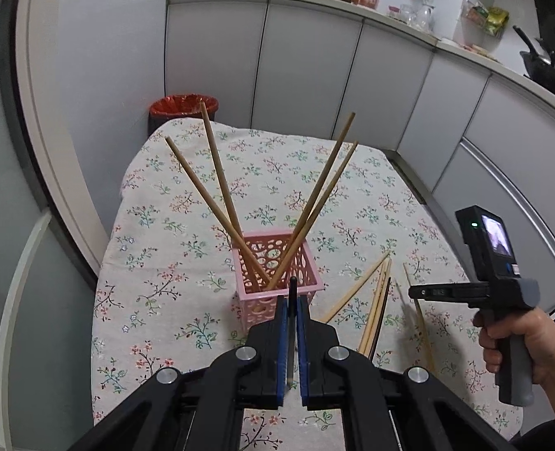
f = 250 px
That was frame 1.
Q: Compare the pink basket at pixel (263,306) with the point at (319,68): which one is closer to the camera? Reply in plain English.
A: The nearer one is the pink basket at pixel (263,306).
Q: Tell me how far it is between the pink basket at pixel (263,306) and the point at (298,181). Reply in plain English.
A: Roughly 0.321m in a straight line.
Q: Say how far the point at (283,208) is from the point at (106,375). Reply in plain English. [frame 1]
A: About 0.371m.
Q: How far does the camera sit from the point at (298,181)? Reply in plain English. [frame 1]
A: Depth: 0.498m.
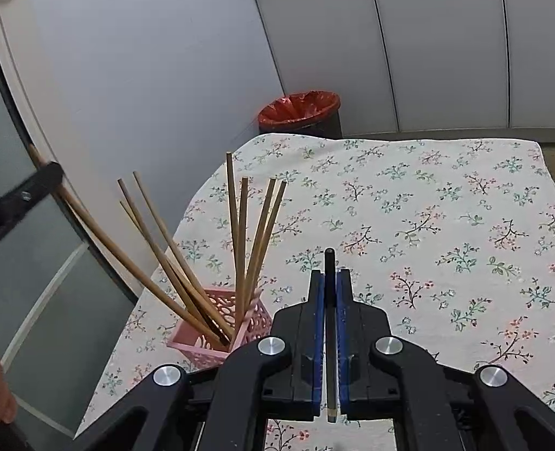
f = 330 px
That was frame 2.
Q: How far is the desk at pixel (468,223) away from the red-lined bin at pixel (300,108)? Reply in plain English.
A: 0.795m or so.
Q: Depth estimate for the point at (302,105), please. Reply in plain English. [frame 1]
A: Approximately 1.056m.
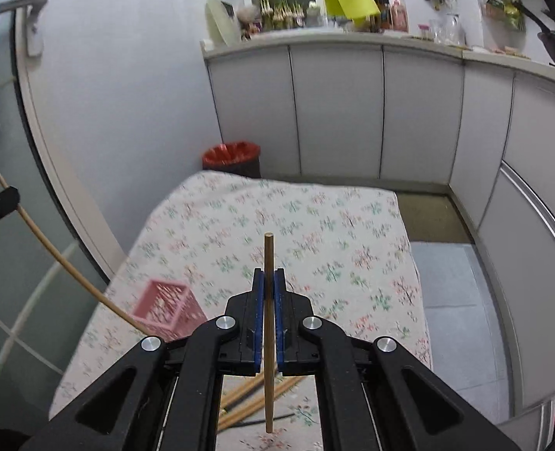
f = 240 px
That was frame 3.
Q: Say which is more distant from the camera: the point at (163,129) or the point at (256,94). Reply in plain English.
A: The point at (256,94), by depth.
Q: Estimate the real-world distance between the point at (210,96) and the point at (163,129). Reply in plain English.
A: ~0.390m
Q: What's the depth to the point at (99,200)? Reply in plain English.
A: Somewhere near 0.516m.
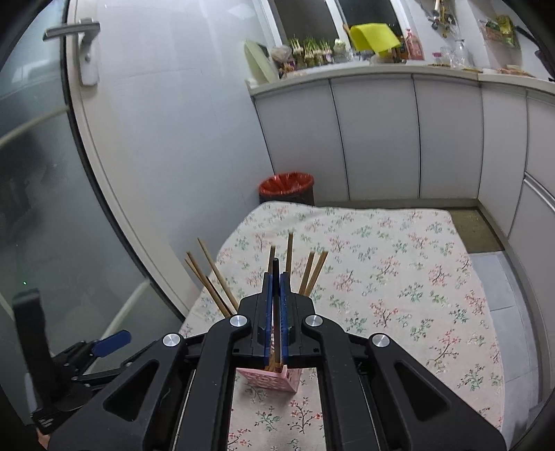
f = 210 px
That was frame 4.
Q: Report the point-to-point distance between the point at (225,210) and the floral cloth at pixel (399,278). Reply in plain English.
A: 0.627m or so.
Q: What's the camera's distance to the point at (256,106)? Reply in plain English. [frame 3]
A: Roughly 1.011m from the viewpoint.
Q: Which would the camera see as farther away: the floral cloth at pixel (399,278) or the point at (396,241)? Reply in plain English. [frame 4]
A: The point at (396,241) is further.
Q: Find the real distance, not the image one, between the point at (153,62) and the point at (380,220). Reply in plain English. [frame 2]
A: I get 0.589m.
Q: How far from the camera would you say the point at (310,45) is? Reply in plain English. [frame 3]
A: It's about 0.775m away.
